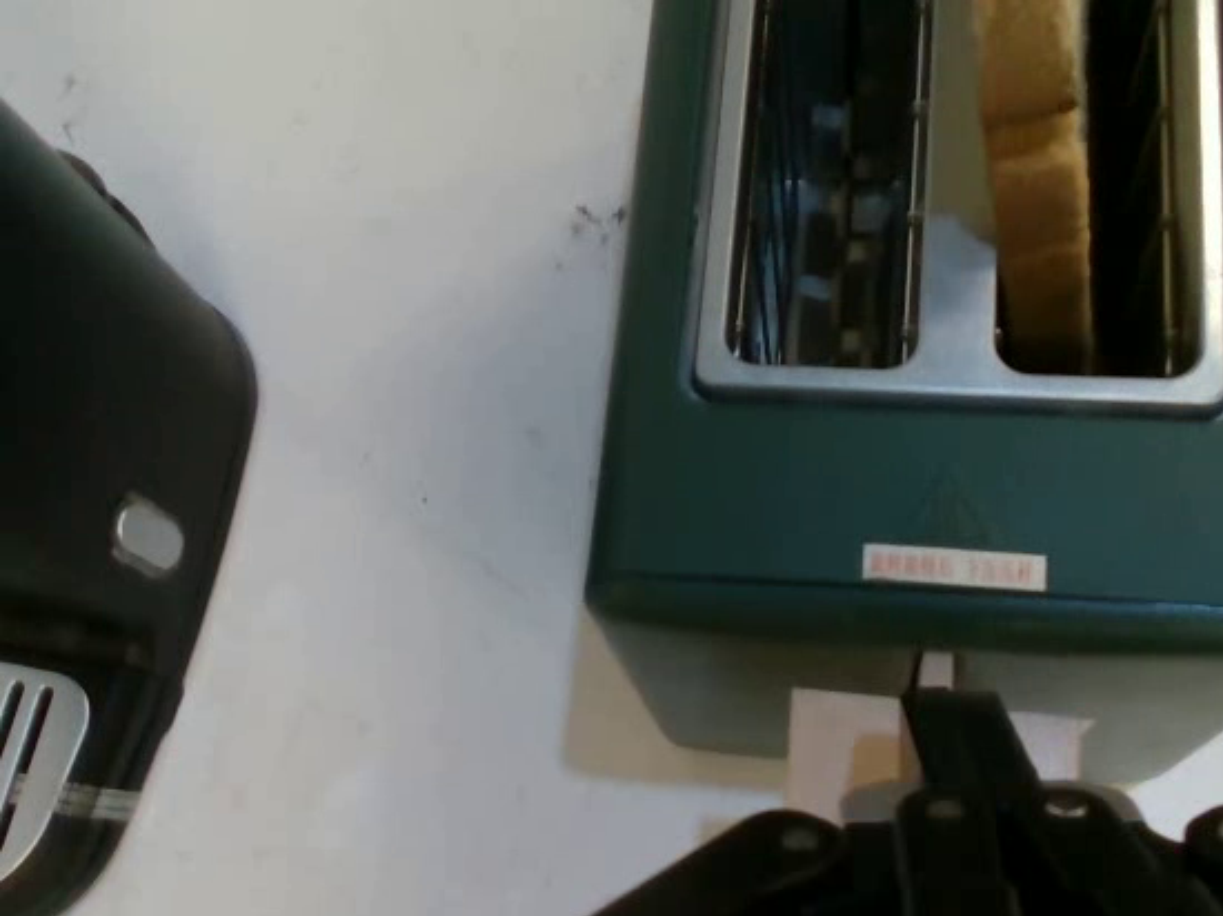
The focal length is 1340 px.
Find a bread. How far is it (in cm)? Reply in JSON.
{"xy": [1030, 38], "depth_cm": 20.9}
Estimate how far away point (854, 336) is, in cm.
32.9
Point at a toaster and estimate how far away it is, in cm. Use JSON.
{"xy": [848, 468], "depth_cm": 23.3}
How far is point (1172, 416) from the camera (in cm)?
23.2
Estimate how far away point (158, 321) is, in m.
0.371
